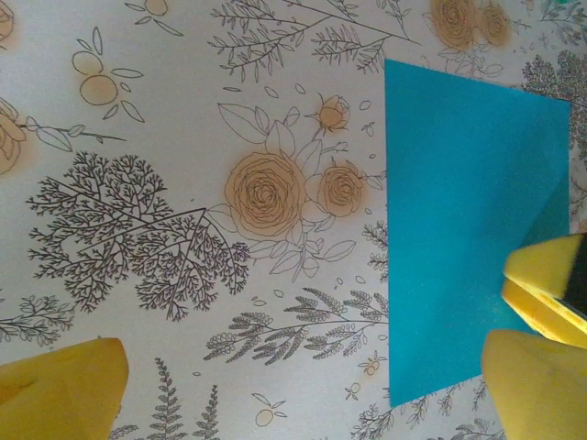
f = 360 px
the sheet at (468, 228) z distance from camera - 9.1in
the spot at (372, 399) camera depth - 7.7in
distance from camera to the spot at (280, 188) - 6.6in
the spot at (298, 15) depth (from camera) - 6.8in
the spot at (270, 60) camera distance - 6.5in
the spot at (249, 236) z distance from camera - 6.4in
